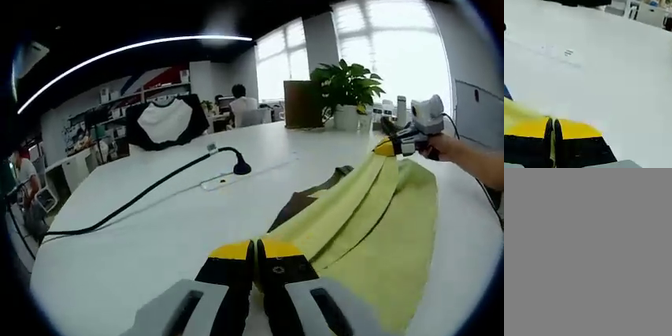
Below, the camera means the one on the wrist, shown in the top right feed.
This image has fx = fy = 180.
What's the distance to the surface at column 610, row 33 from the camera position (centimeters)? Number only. 49.6
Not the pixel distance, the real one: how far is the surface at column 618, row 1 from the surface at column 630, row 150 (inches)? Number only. 83.4
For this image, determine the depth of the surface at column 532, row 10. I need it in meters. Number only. 0.548
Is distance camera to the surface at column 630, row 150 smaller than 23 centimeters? yes
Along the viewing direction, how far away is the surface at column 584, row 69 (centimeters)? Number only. 28.5
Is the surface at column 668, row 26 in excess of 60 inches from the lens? yes
